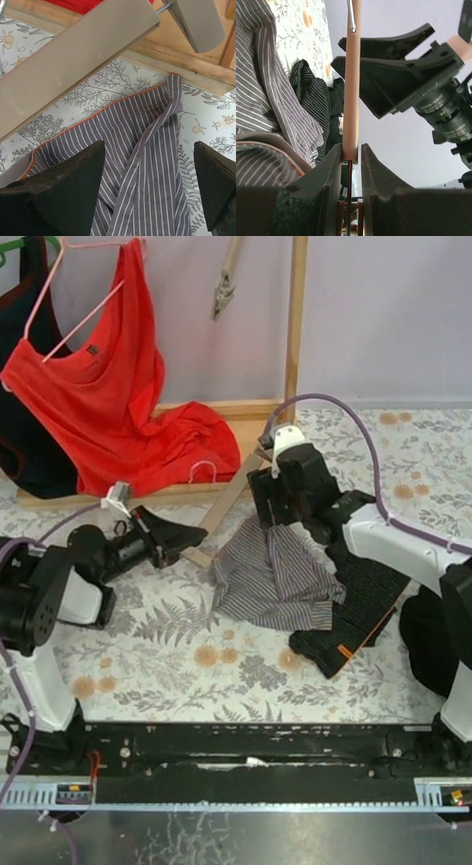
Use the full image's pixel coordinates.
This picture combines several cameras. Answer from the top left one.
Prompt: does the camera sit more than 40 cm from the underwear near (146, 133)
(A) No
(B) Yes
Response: A

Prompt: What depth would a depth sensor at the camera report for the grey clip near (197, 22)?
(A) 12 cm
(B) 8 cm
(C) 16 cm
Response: A

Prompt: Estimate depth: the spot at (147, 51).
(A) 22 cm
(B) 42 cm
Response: A

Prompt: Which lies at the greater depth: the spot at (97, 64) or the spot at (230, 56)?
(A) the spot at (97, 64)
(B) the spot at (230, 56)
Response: B

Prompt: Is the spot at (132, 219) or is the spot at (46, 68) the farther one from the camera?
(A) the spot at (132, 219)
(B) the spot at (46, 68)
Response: A

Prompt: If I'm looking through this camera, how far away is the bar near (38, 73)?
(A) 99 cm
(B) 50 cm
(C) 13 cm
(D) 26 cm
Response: C

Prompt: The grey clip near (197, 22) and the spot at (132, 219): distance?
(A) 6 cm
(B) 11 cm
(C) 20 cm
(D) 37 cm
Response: C

